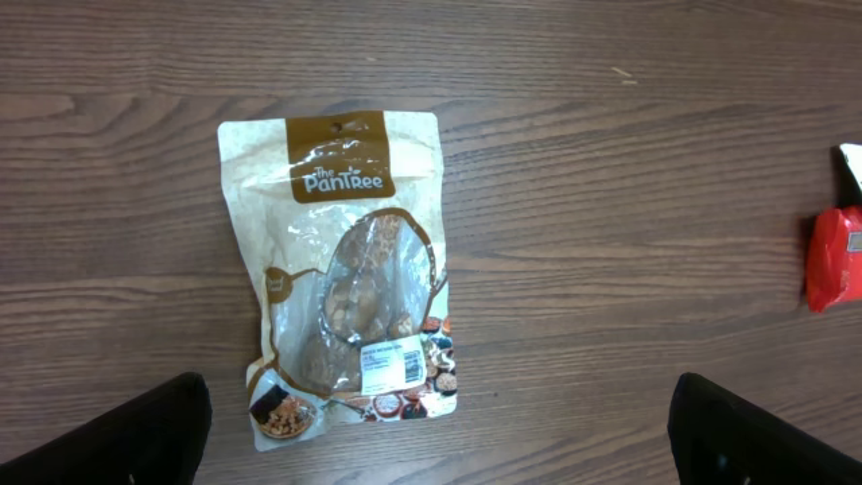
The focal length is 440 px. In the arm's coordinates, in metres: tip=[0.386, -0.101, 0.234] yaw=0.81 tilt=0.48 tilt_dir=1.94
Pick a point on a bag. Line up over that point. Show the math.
Bag: pixel (333, 177)
Where the gripper would land: (365, 283)
Error right in the image ≈ -0.022 m
Error up in the image ≈ 0.072 m
Image right, in the arm's axes = (cos(yaw), sin(yaw)) = (cos(0.81), sin(0.81)) = (0.689, 0.724)
Image up, in the arm's axes = (-sin(yaw), cos(yaw)) = (-0.724, 0.689)
Move = error right × image right + error up × image up = -0.022 × (0.689, 0.724) + 0.072 × (-0.724, 0.689) = (-0.067, 0.034) m
Goal = tip + move = (0.386, -0.101) + (-0.067, 0.034) = (0.319, -0.067) m
Distance to move = √((-0.067)² + 0.034²) = 0.075 m
Lined up to begin with (within 0.02 m)? 0.075 ≥ 0.02, so no
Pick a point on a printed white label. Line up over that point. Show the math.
Printed white label: pixel (393, 359)
Where the gripper would land: (365, 283)
Error right in the image ≈ 0.021 m
Error up in the image ≈ -0.055 m
Image right, in the arm's axes = (cos(yaw), sin(yaw)) = (cos(0.81), sin(0.81)) = (0.689, 0.724)
Image up, in the arm's axes = (-sin(yaw), cos(yaw)) = (-0.724, 0.689)
Move = error right × image right + error up × image up = 0.021 × (0.689, 0.724) + (-0.055) × (-0.724, 0.689) = (0.054, -0.023) m
Goal = tip + move = (0.386, -0.101) + (0.054, -0.023) = (0.440, -0.124) m
Distance to move = √(0.054² + (-0.023)²) = 0.059 m
Lined up to begin with (within 0.02 m)? 0.059 ≥ 0.02, so no
